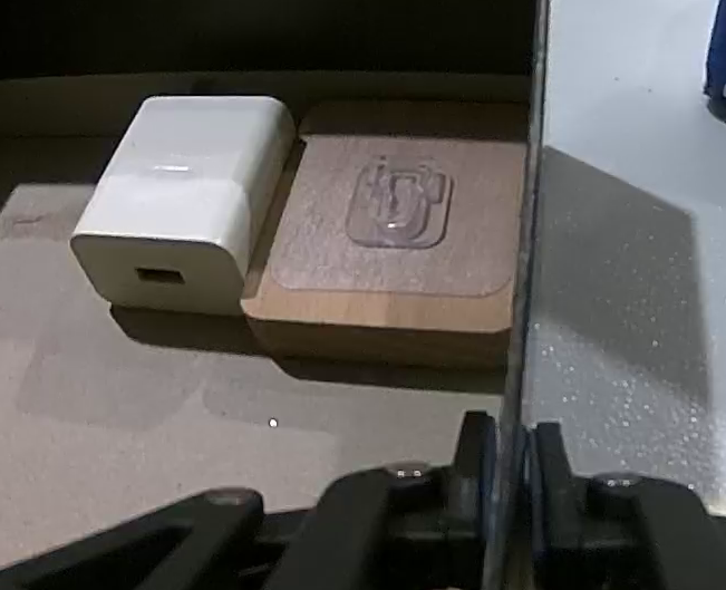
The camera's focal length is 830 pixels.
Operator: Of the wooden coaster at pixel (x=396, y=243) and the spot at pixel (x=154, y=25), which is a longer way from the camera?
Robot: The spot at pixel (x=154, y=25).
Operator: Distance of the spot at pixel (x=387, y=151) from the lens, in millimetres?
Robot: 205 mm.
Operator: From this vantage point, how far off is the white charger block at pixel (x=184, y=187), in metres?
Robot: 0.19 m.
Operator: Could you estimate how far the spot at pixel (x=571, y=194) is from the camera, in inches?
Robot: 8 in.
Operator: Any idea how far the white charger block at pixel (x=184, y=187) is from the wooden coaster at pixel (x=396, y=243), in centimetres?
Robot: 5 cm.
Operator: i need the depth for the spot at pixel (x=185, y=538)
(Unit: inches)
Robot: 3 in.
